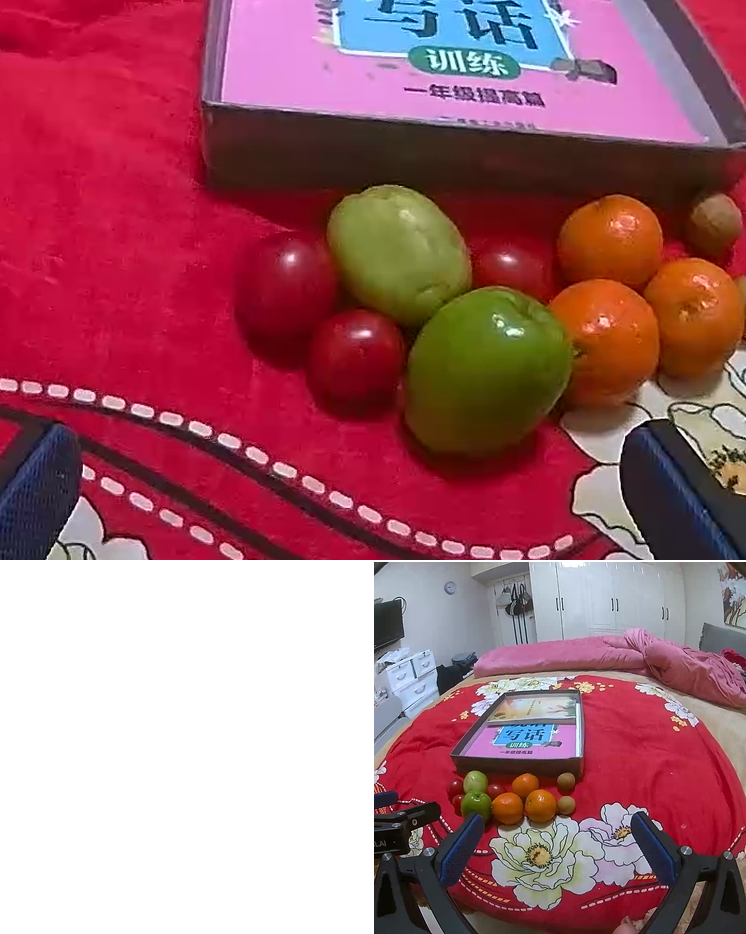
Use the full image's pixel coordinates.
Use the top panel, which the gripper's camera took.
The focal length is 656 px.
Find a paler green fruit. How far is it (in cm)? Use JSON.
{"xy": [398, 253], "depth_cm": 19.7}
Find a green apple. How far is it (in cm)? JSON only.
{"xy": [485, 384], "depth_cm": 17.0}
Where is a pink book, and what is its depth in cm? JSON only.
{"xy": [457, 63], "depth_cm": 28.0}
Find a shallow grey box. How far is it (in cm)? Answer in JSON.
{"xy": [467, 155], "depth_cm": 22.3}
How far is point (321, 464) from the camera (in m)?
0.179
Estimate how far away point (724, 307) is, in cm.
20.1
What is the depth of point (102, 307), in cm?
19.2
